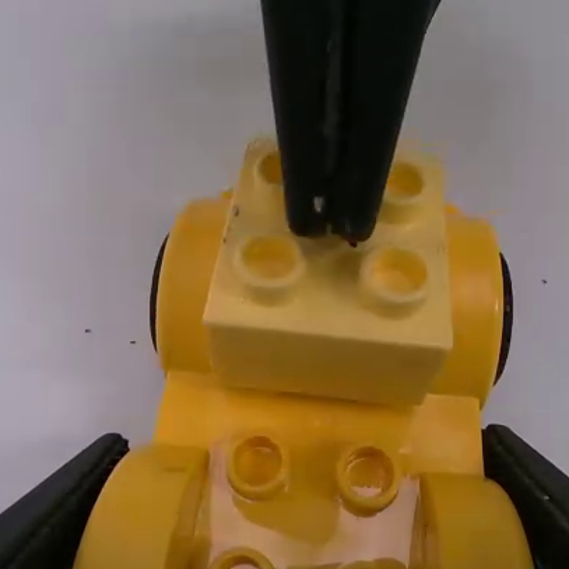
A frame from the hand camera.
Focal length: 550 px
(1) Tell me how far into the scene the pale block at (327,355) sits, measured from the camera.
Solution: ~2.9 inches
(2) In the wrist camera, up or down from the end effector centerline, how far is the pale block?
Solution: Up 1.2 inches
